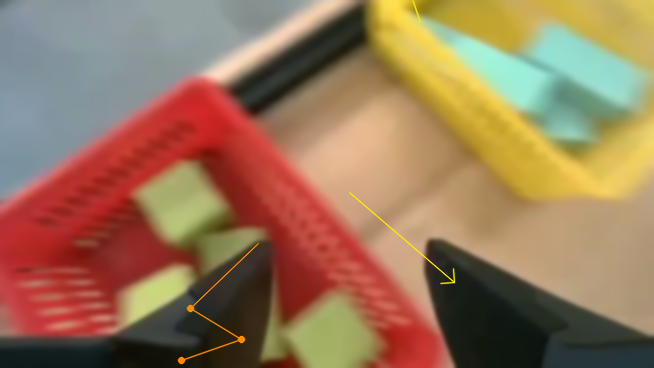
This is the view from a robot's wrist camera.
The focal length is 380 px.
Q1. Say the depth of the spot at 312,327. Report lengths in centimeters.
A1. approximately 15.8 cm

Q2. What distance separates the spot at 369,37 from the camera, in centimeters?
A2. approximately 23.8 cm

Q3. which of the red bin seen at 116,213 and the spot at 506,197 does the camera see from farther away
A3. the spot at 506,197

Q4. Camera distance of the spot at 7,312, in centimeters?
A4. approximately 13.2 cm

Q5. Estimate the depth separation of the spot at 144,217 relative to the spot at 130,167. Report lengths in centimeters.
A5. approximately 2.7 cm

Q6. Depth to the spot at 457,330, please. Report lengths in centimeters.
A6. approximately 8.8 cm

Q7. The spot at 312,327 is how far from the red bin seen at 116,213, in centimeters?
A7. approximately 11.1 cm

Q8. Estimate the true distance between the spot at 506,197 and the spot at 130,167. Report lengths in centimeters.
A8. approximately 19.5 cm

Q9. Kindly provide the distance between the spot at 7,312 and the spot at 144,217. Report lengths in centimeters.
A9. approximately 7.4 cm

